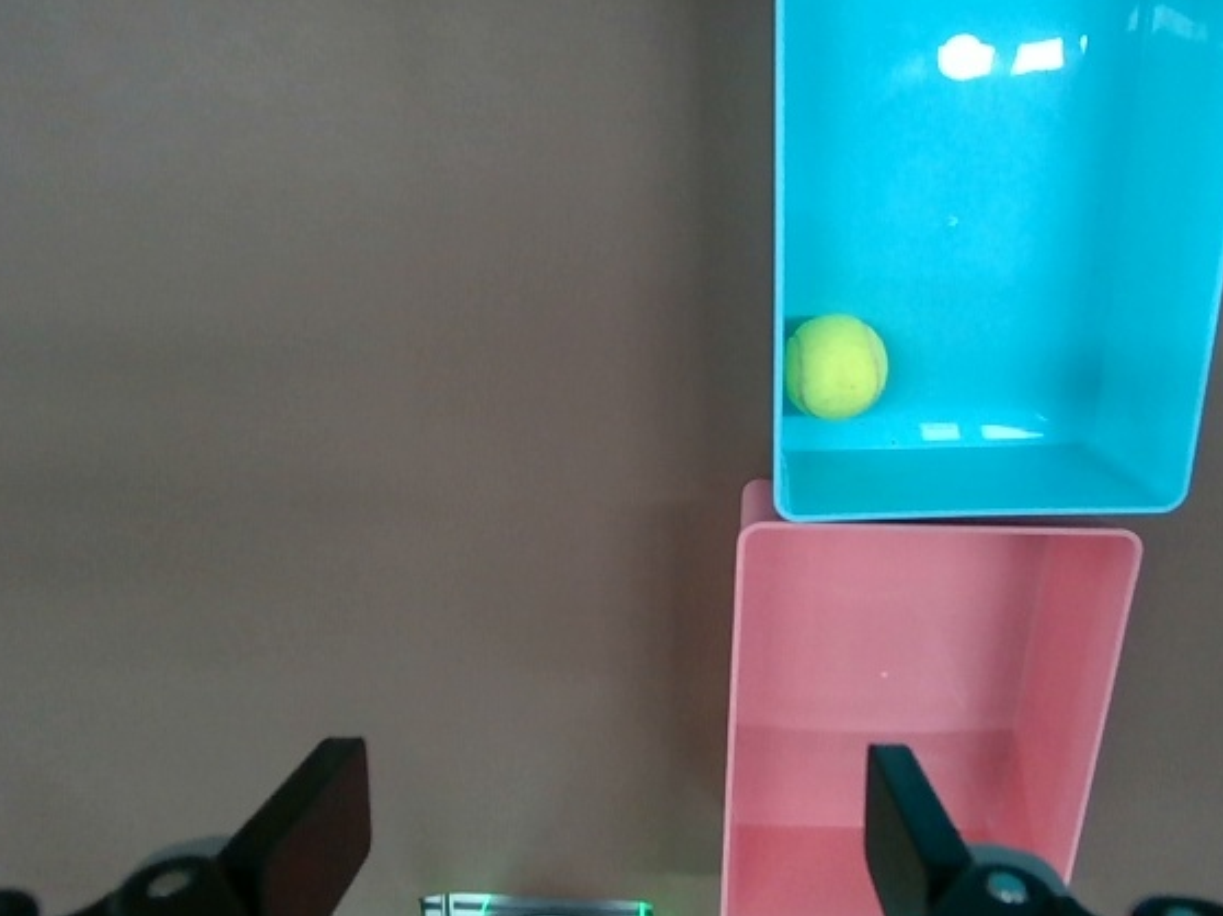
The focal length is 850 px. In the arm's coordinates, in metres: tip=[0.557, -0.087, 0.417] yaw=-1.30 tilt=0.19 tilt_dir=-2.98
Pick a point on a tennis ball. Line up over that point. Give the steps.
Tennis ball: pixel (838, 362)
Spot straight below the gripper: (669, 357)
Error right in the picture: about 0.102 m
Error up in the picture: about 0.006 m
Picture right, in the arm's axes = (cos(yaw), sin(yaw)) = (cos(-1.30), sin(-1.30)) = (0.267, -0.964)
Picture up, in the arm's axes = (-sin(yaw), cos(yaw)) = (0.964, 0.267)
Move = error right * picture right + error up * picture up = 0.102 * (0.267, -0.964) + 0.006 * (0.964, 0.267) = (0.033, -0.097) m
New position = tip + move = (0.557, -0.087) + (0.033, -0.097) = (0.590, -0.184) m
Distance to move = sqrt(0.033^2 + (-0.097)^2) = 0.102 m
Lined up before moving (within 0.02 m)? 0.102 >= 0.02, so no
